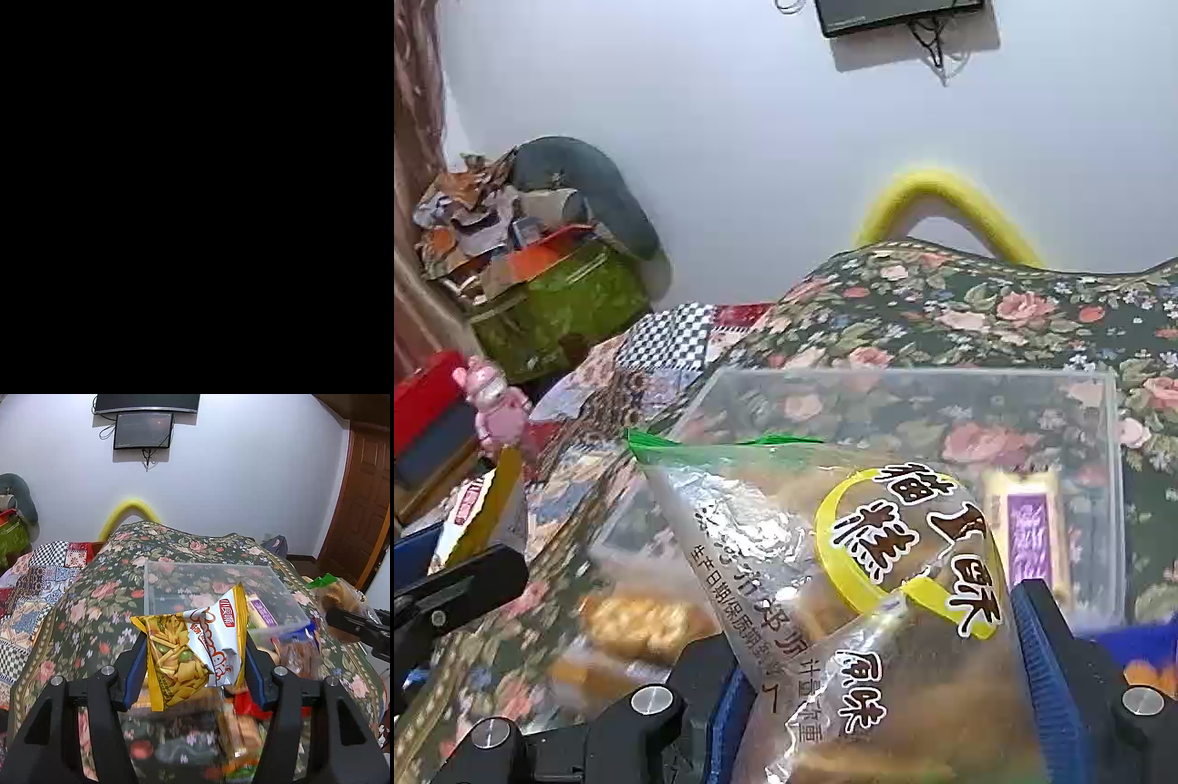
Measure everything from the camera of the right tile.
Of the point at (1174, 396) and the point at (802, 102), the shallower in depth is the point at (1174, 396).
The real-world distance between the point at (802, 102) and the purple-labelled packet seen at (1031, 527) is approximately 139 centimeters.
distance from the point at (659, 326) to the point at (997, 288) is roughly 71 centimeters
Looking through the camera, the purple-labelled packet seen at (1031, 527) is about 26 centimeters away.
